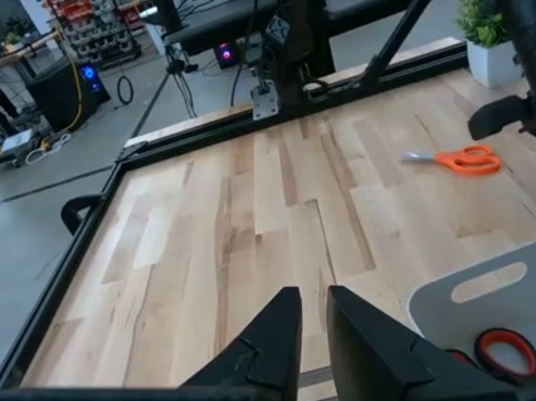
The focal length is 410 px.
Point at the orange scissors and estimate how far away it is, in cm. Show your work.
Location: (472, 161)
Edge pixels: (403, 159), (498, 159)
Size in pixels = 498 - 403 = 95 px
Physical size: about 11.8 cm
Depth = focal length * physical size / size in pixels = 410 * 11.8 / 95 = 50.9 cm
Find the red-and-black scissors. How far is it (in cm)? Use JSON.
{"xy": [492, 337], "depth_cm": 30.6}
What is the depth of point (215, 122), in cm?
85.3
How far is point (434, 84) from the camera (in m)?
0.713
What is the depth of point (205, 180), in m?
0.693
